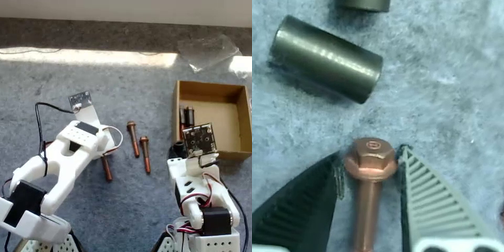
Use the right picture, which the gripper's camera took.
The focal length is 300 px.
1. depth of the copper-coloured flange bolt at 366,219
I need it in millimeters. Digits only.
118
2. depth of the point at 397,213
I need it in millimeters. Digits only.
130
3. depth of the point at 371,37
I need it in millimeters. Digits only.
105
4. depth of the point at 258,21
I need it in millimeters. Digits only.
97
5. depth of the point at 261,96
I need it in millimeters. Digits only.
105
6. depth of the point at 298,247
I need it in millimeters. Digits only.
81
